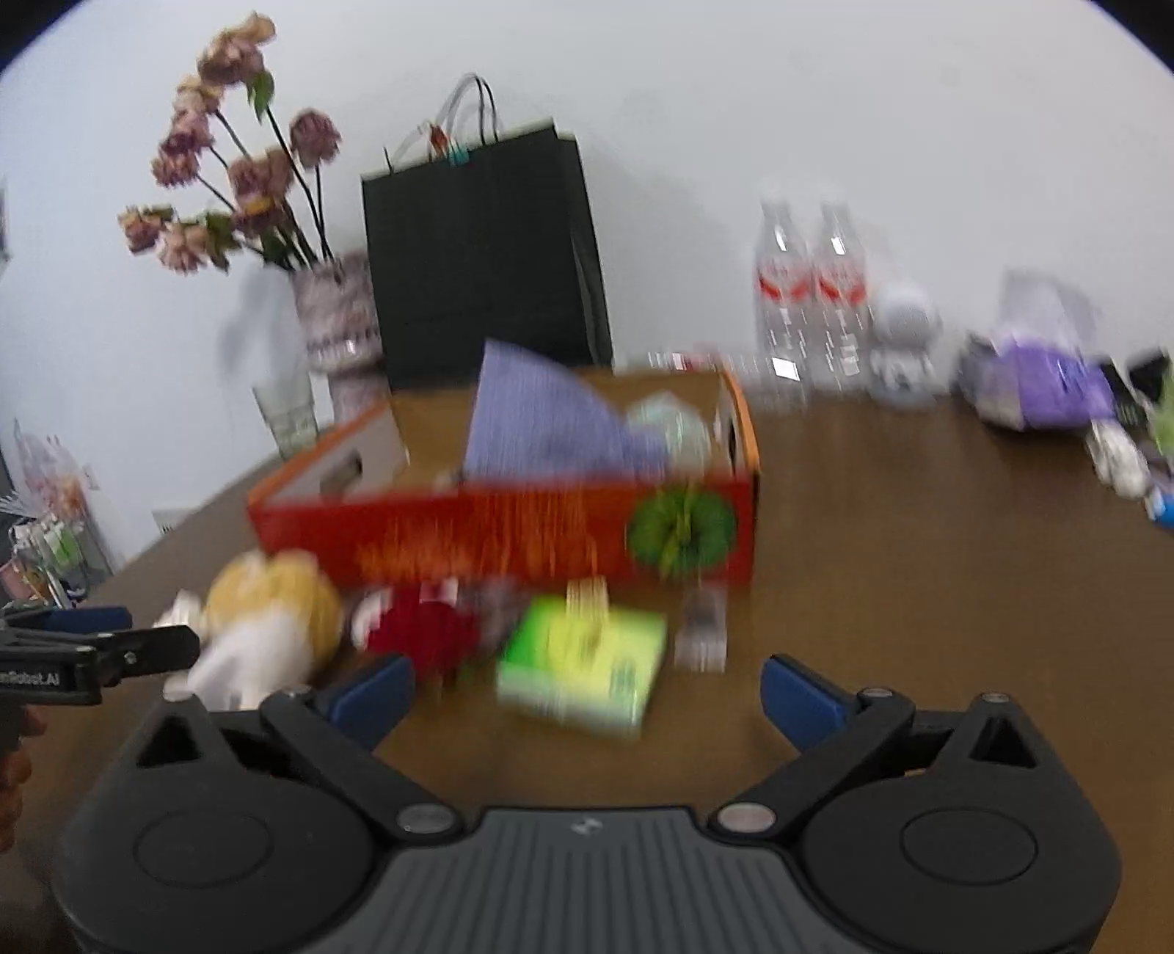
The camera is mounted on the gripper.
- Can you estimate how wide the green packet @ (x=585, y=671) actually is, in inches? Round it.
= 3
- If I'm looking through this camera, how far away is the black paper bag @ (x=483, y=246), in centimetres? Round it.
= 52
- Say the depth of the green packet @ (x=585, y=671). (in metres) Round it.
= 0.23
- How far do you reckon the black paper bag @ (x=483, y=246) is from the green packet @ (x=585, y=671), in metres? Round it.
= 0.48
